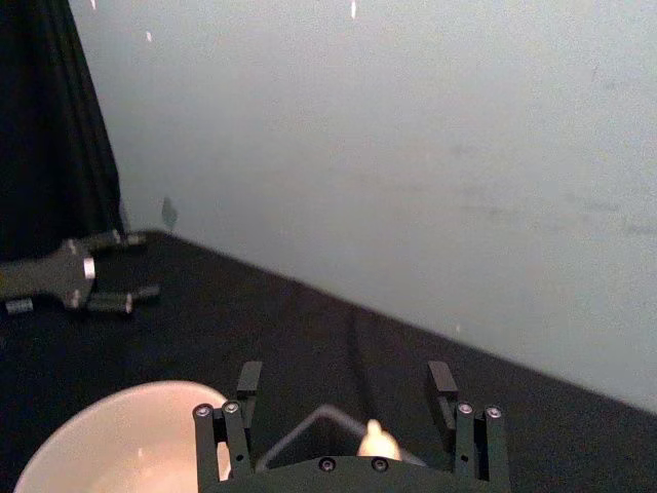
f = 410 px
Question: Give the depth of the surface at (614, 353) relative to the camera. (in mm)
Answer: It's 373mm away.

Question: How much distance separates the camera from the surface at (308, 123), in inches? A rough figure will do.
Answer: About 20in.

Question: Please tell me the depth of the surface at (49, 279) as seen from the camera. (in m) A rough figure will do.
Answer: About 0.35m.

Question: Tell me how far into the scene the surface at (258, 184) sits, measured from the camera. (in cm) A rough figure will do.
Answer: Maybe 62cm.

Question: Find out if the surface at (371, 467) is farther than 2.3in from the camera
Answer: yes

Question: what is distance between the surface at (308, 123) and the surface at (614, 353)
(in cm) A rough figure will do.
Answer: Best guess: 42cm.

